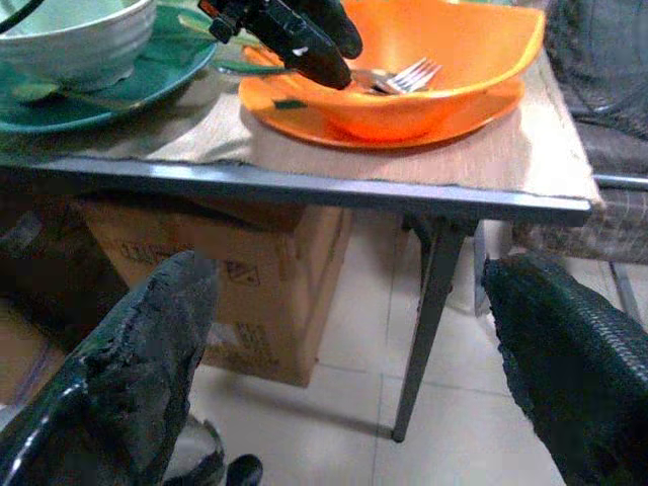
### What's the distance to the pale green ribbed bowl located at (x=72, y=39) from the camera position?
around 282 millimeters

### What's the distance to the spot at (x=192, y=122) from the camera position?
around 304 millimeters

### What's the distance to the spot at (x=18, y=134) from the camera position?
around 301 millimeters

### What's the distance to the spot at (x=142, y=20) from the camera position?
around 307 millimeters

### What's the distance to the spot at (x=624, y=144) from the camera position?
around 715 millimeters

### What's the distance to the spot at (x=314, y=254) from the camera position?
around 684 millimeters

